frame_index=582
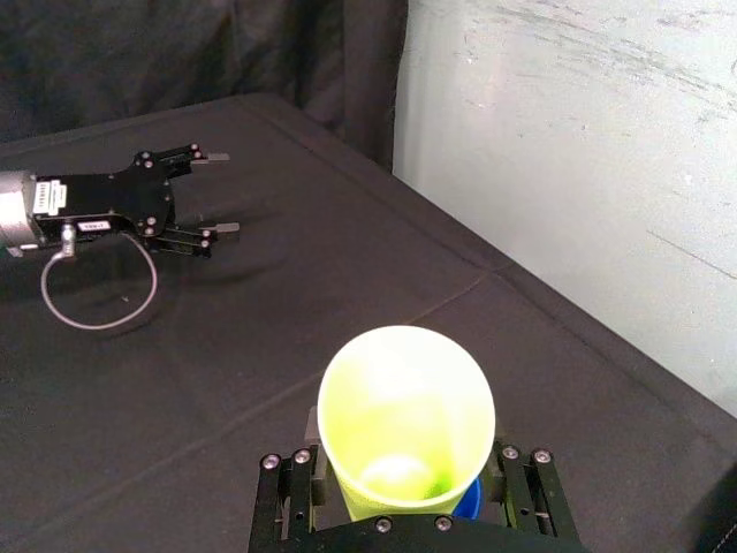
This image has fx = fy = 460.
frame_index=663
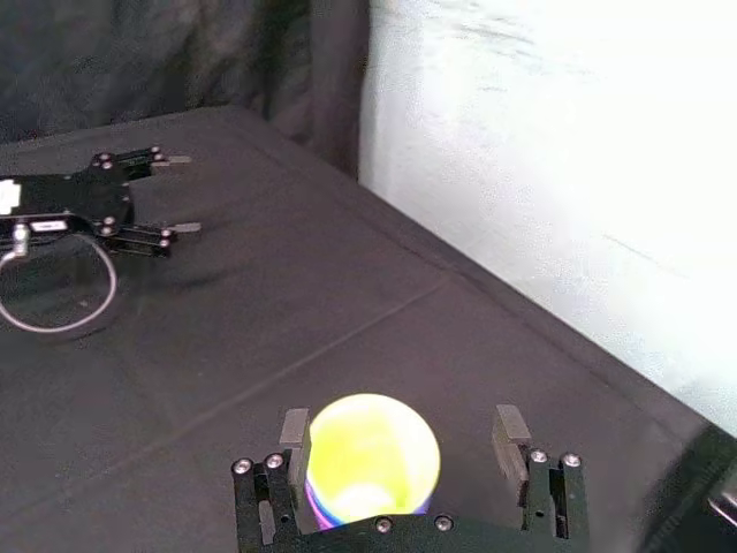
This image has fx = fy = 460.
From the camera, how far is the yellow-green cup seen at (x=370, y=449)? 23.7 centimetres
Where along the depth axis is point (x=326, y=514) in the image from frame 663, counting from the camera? 21.1 centimetres
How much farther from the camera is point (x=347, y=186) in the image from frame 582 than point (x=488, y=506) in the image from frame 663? 29.2 centimetres
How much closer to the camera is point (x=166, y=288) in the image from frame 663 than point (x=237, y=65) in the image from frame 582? 30.3 centimetres
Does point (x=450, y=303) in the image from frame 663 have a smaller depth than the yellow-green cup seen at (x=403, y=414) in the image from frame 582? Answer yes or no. no
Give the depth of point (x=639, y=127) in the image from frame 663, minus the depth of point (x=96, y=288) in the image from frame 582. 12.0 centimetres
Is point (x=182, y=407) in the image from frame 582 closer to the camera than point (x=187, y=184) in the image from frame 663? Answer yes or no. yes
